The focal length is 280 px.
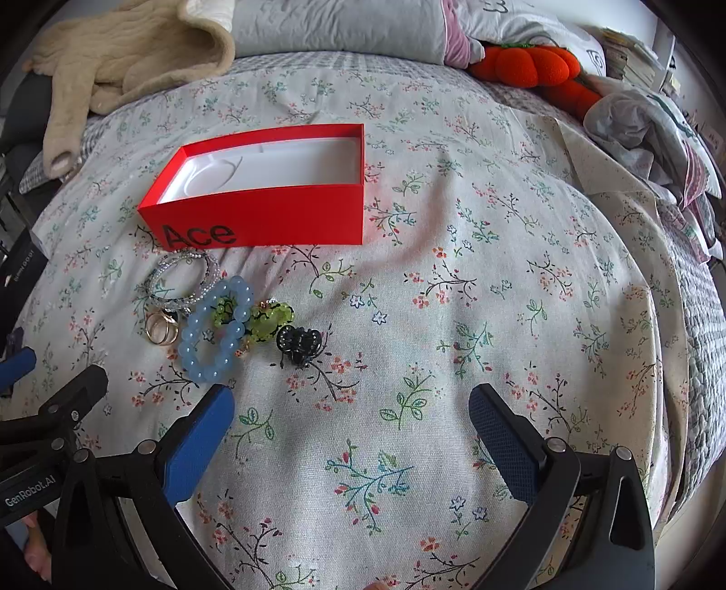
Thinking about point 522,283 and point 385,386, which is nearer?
point 385,386

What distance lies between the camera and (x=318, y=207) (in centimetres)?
17.3

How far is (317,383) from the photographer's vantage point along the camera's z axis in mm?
156

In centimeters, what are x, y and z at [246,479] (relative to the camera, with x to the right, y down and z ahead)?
(-5.7, 9.1, 11.9)

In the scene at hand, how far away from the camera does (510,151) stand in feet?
1.120

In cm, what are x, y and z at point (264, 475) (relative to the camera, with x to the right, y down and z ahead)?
(-4.7, 8.8, 12.1)

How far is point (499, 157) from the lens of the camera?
30.3 cm

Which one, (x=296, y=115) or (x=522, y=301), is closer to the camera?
(x=522, y=301)

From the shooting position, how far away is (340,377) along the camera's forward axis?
159mm

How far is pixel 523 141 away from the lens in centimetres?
34.0

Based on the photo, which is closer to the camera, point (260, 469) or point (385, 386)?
point (260, 469)

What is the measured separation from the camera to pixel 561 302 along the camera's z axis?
0.628 feet

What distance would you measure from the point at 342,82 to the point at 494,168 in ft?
0.930

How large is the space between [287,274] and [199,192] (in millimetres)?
115

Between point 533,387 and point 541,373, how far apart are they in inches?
0.56

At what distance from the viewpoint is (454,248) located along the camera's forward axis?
0.208m

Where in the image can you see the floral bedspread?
(454, 281)

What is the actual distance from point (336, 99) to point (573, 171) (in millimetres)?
407
